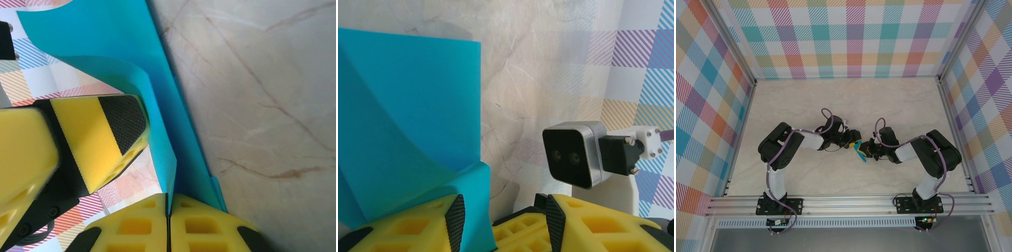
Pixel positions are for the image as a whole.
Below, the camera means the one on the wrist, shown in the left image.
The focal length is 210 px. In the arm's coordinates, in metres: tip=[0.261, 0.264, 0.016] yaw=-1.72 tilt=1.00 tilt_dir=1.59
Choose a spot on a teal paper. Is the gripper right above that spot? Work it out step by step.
Teal paper: pixel (105, 37)
Spot straight below the gripper: (185, 195)
Offset right in the picture ≈ -0.051 m
Offset up in the picture ≈ 0.063 m
Picture right, in the arm's axes = (cos(yaw), sin(yaw)) = (cos(-1.72), sin(-1.72)) = (-0.149, -0.989)
Picture up, in the arm's axes = (-sin(yaw), cos(yaw)) = (0.989, -0.149)
Move = offset right × picture right + offset up × picture up = -0.051 × (-0.149, -0.989) + 0.063 × (0.989, -0.149) = (0.070, 0.041) m
Goal = tip + move = (0.261, 0.264) + (0.070, 0.041) = (0.331, 0.305) m
Distance to move = √(0.070² + 0.041²) = 0.081 m
Lined up (within 0.02 m)? 0.081 ≥ 0.02, so no
